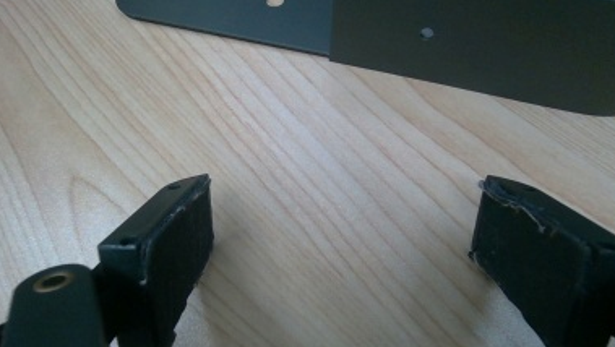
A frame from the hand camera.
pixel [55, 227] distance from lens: 10.6 centimetres
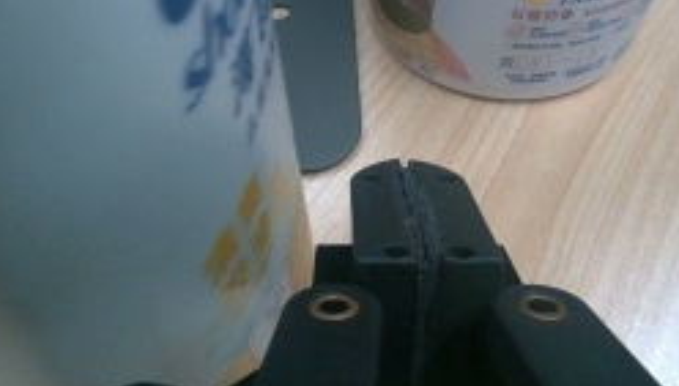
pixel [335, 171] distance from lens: 17.6 centimetres
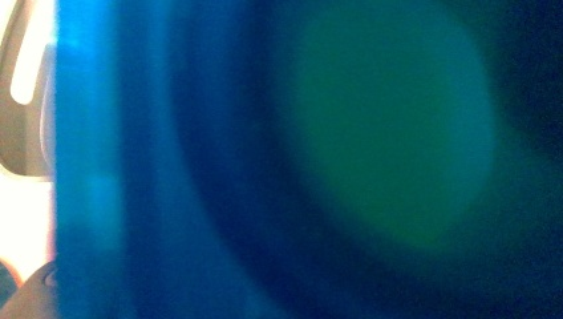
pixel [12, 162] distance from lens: 15.6 centimetres
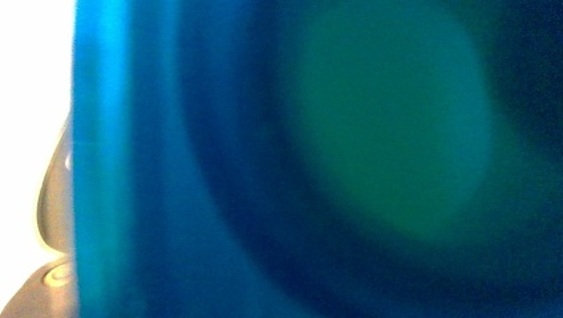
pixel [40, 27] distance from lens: 22.4 centimetres
